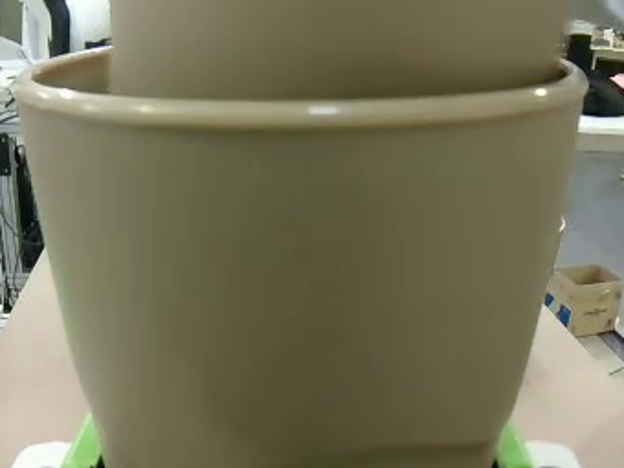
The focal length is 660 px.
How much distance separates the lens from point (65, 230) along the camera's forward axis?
0.073m

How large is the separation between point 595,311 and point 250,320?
2540mm

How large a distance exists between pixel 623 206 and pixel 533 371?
3.803 metres

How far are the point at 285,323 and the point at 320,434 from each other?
1.7cm

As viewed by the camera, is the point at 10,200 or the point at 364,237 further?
the point at 10,200

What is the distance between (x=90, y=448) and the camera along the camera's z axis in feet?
0.348

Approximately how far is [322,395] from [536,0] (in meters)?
0.051

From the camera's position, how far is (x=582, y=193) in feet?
13.657

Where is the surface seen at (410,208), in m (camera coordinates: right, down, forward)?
(0.010, -0.003, 0.066)

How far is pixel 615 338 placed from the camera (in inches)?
96.16

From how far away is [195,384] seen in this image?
0.247 ft

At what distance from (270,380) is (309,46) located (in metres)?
0.037

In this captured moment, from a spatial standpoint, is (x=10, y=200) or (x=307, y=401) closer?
(x=307, y=401)

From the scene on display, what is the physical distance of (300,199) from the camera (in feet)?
0.210

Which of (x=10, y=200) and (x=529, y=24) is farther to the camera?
(x=10, y=200)

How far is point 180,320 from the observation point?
0.235ft

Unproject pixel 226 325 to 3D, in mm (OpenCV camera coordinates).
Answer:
(-9, 10, 71)

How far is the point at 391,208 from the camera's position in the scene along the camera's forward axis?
65mm

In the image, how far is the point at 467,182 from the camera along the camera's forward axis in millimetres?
66

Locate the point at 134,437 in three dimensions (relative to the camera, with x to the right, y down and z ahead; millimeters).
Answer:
(-23, 28, 84)

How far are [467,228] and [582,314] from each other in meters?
2.510
